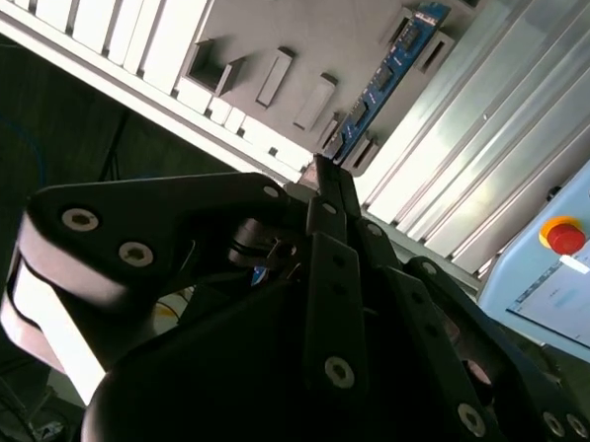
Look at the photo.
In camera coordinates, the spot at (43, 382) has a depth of 202 cm.
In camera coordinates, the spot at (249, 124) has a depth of 41 cm.
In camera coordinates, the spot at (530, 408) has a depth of 9 cm.
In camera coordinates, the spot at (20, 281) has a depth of 8 cm.
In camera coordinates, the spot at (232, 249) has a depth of 11 cm.
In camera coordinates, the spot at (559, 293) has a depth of 41 cm.
